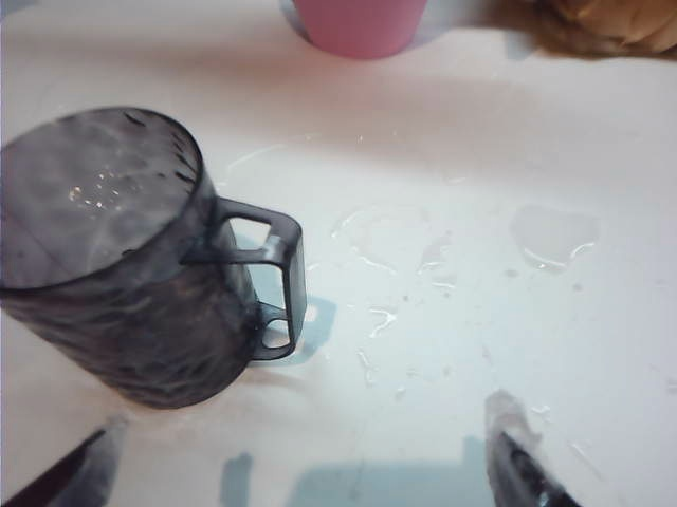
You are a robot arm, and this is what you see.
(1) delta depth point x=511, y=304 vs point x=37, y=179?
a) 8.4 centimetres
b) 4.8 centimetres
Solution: b) 4.8 centimetres
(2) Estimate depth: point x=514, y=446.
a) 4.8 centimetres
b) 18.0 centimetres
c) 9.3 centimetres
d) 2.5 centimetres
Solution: b) 18.0 centimetres
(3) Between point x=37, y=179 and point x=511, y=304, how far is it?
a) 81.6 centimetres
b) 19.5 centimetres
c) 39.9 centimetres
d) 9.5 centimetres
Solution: b) 19.5 centimetres
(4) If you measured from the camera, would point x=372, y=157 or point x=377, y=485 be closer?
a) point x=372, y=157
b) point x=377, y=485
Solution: b) point x=377, y=485
